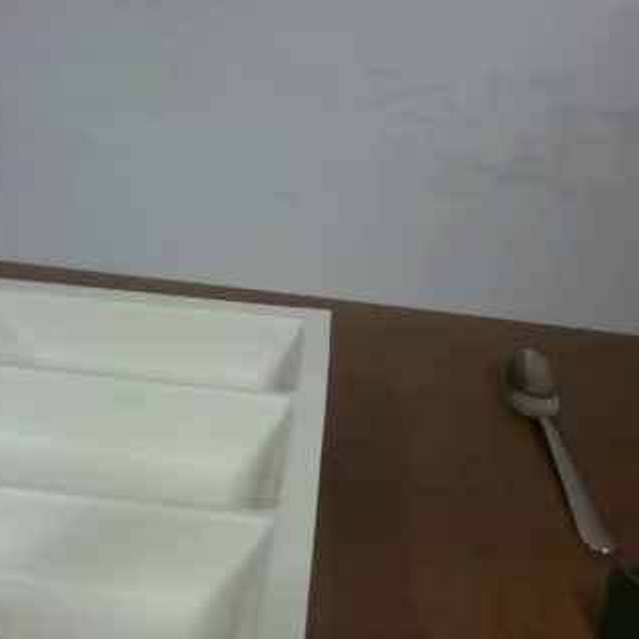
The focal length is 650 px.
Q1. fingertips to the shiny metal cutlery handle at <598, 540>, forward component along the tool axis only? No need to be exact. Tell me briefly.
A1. 21 centimeters in the pointing direction.

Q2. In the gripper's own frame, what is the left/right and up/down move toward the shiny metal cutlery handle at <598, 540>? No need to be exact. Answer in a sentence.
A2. Shift 17 centimeters right and 17 centimeters down.

